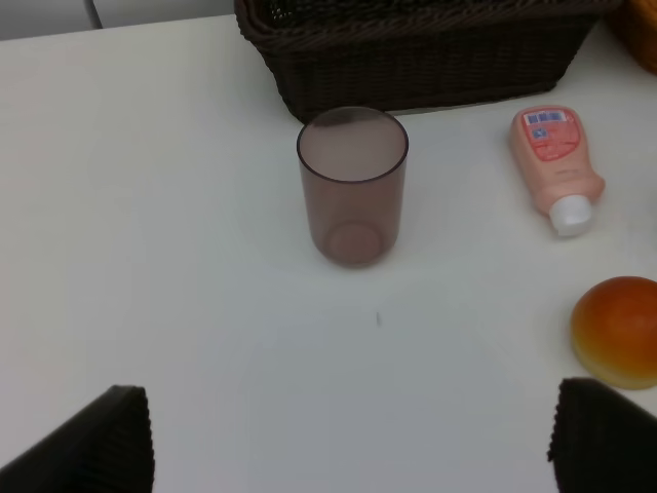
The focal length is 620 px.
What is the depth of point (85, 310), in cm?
42.0
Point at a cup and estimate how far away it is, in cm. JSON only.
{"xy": [352, 185], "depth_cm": 35.7}
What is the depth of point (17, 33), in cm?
63.9
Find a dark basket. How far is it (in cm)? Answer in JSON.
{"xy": [410, 51], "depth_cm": 46.7}
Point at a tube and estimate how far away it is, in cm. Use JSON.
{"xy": [555, 164], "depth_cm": 44.3}
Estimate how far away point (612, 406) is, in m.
0.104
